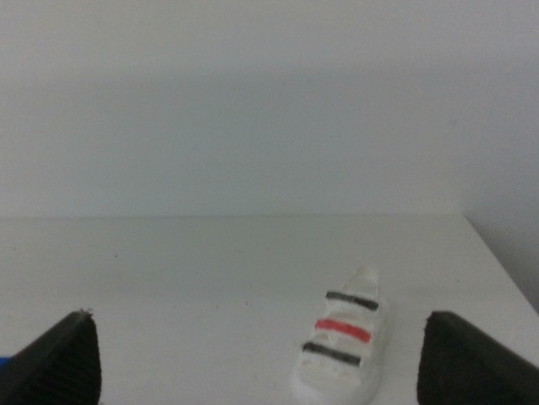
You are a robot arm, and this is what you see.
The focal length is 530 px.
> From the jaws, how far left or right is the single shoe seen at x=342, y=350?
Right by 69 mm.
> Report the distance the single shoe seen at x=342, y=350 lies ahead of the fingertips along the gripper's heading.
203 mm.
